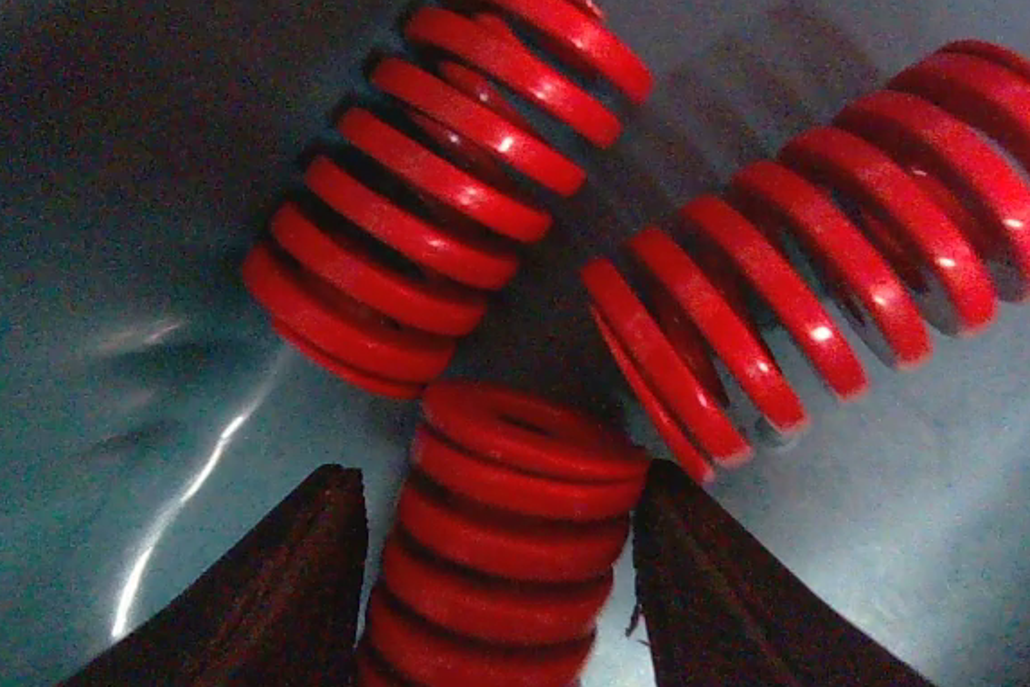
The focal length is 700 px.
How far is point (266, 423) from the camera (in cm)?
10.7
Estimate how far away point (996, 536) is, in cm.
9.2
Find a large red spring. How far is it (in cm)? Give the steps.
Location: (520, 493)
Opposite edges: (394, 528), (609, 586)
Size in pixels = sqrt((609 - 394)^2 + (586 - 528)^2) = 223 px
Actual size ≈ 2.7 cm
Depth = focal length * actual size / size in pixels = 700 * 2.7 / 223 = 8.5 cm
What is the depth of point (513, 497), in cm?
8.0
